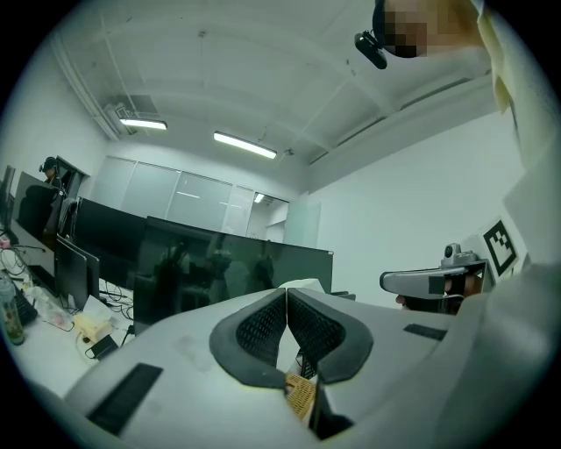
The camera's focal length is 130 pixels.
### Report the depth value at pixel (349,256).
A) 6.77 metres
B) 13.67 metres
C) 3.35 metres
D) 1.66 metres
D) 1.66 metres

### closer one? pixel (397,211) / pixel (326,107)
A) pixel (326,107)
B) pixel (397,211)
B) pixel (397,211)

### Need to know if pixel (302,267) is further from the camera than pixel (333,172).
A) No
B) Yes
A) No

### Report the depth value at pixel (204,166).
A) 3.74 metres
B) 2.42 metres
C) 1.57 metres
B) 2.42 metres

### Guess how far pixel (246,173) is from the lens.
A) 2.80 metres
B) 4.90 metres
A) 2.80 metres

